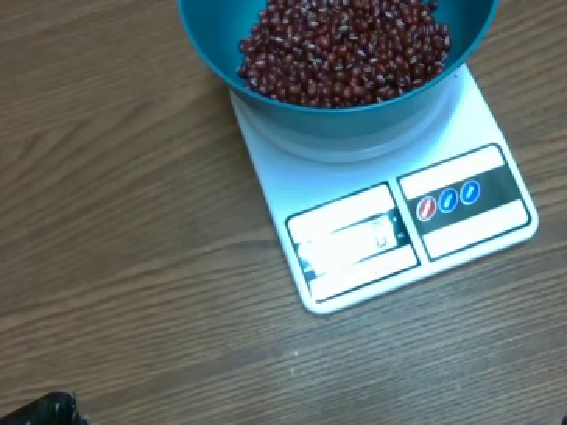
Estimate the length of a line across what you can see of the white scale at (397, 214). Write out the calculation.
Physical size ≈ 15.1 cm
Opposite edges: (270, 207), (496, 123)
Size in pixels = √((496 - 270)² + (207 - 123)²) = 241 px
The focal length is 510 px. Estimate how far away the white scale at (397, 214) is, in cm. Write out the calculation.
Depth = focal length · physical size / size in pixels = 510 · 15.1 / 241 = 32.0 cm
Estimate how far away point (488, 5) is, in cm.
25.3
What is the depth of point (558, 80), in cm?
34.9
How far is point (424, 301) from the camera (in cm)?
31.2
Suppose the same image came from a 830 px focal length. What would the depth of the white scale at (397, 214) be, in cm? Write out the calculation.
Depth = focal length · physical size / size in pixels = 830 · 15.1 / 241 = 52.0 cm
